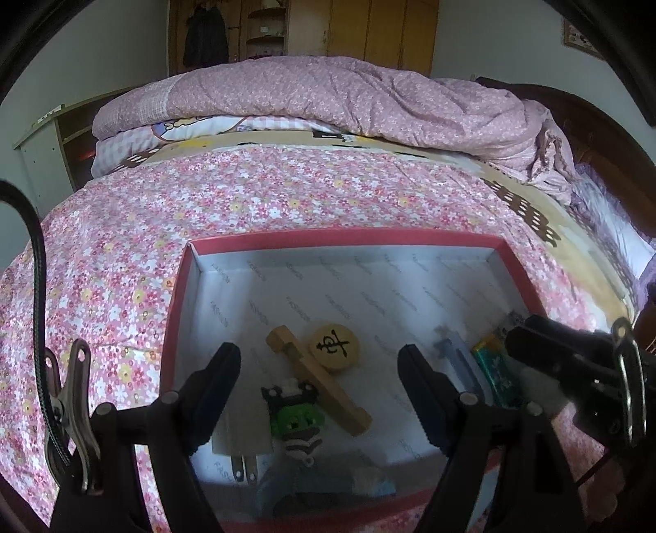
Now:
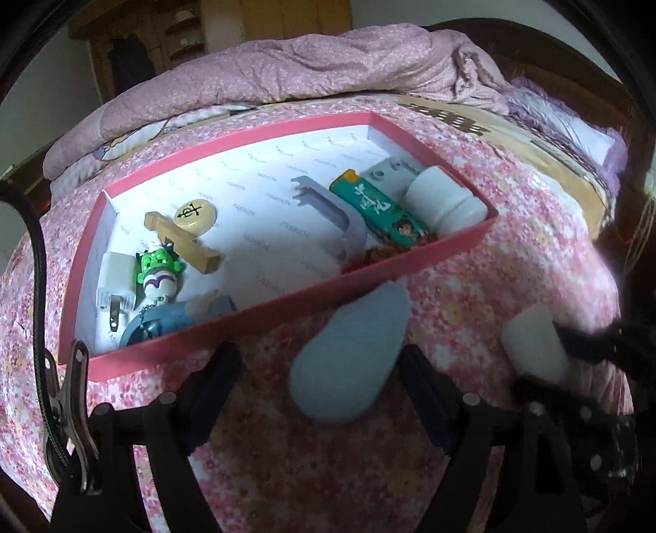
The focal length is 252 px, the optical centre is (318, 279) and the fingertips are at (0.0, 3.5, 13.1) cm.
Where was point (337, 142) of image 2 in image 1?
[463, 261]
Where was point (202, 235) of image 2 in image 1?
[343, 377]
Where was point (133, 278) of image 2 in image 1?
[269, 430]
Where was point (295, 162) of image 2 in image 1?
[429, 283]
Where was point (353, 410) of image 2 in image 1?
out of view
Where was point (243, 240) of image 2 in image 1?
[392, 399]
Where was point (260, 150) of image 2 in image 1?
[395, 252]
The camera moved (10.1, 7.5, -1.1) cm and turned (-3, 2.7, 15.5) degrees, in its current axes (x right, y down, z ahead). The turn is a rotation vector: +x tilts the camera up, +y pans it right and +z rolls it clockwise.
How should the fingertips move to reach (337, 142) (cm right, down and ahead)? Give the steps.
In image 1: (463, 261)
Lens distortion: too large to triangulate
Estimated depth ≈ 22.9 cm
Right of the camera ≈ 1.9 cm
Down from the camera ≈ -14.0 cm
From the fingertips = (right, down, depth) - fingertips = (1.9, -14.0, 22.9) - (0.0, 3.5, 13.1) = (1.9, -17.5, 9.8) cm
Would closing now pinch that exact spot? no
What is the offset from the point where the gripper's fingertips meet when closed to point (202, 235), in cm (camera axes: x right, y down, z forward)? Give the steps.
In image 1: (343, 377)
Lens distortion: too large to triangulate
Estimated depth ≈ 15.8 cm
Right of the camera ≈ -7.9 cm
Down from the camera ≈ -3.0 cm
From the fingertips = (right, down, depth) - fingertips = (-7.9, -3.0, 15.8) - (0.0, 3.5, 13.1) = (-7.9, -6.5, 2.7) cm
Would closing now pinch that exact spot? no
